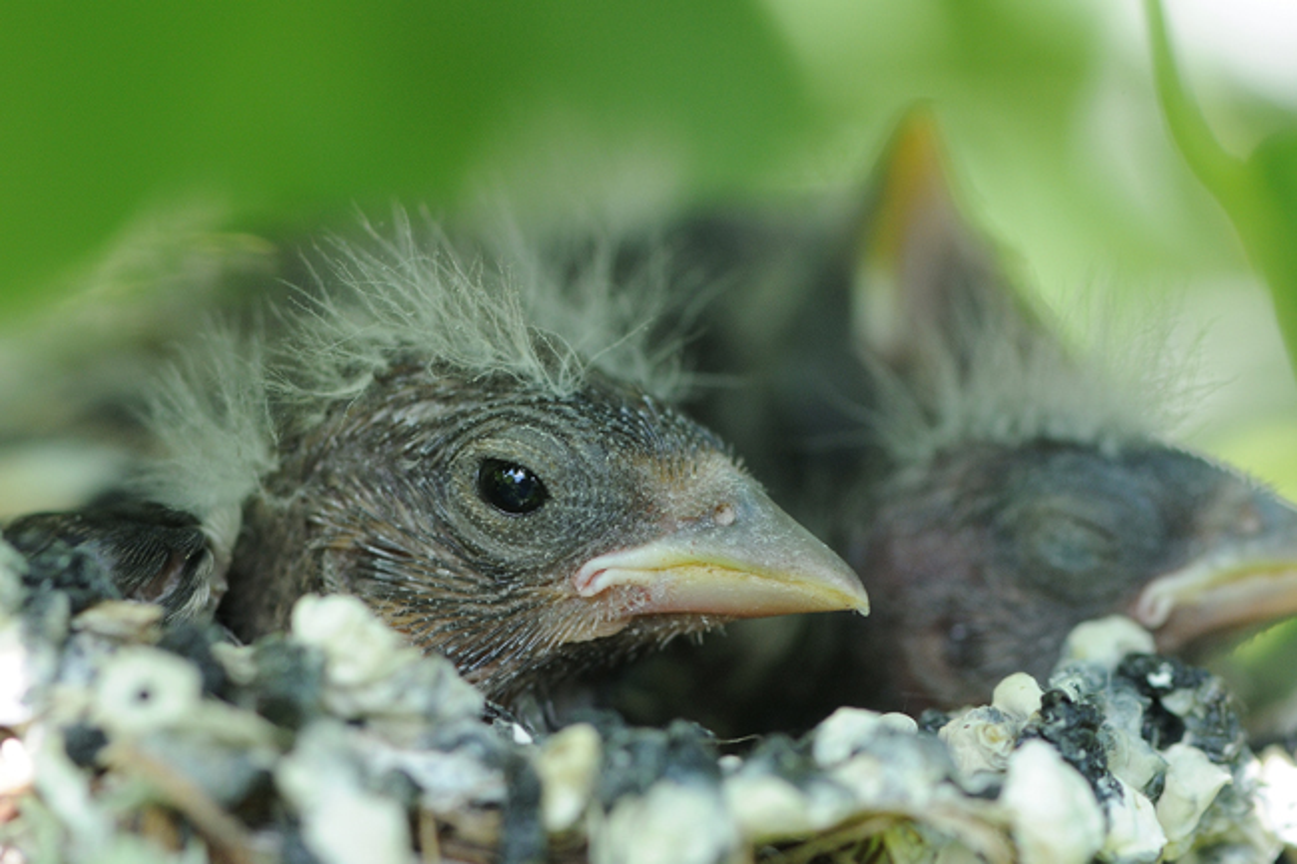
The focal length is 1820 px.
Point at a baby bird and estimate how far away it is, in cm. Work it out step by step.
Location: (455, 477)
Edges: (12, 525), (857, 579)
Apparent size = sqrt((857 - 12)**2 + (579 - 525)**2) = 847 px
Real size ~ 3.3 cm
Distance from the camera = focal length * real size / apparent size = 1820 * 3.3 / 847 = 7.1 cm
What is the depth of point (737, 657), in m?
0.089
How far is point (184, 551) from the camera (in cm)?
6.9
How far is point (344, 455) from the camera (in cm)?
7.2
